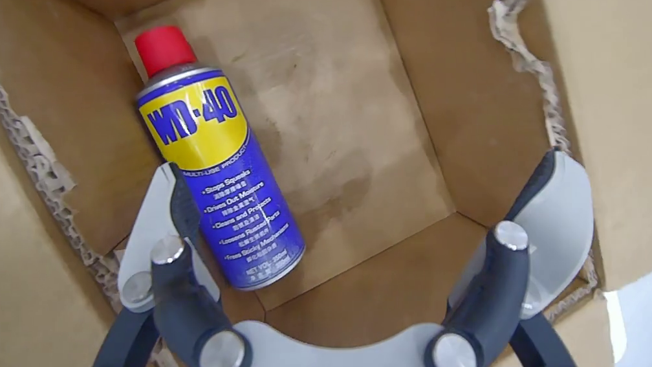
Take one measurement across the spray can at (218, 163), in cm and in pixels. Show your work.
Physical size ~ 19.7 cm
Endpoints: (149, 29), (278, 279)
Apparent size = sqrt((278 - 149)**2 + (279 - 29)**2) = 281 px
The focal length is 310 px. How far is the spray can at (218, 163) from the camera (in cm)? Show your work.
Distance = focal length * physical size / apparent size = 310 * 19.7 / 281 = 21.7 cm
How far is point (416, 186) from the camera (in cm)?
31.6
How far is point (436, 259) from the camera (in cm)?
27.0
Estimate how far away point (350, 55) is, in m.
0.288
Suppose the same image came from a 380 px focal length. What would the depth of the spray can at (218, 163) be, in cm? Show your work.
Distance = focal length * physical size / apparent size = 380 * 19.7 / 281 = 26.6 cm
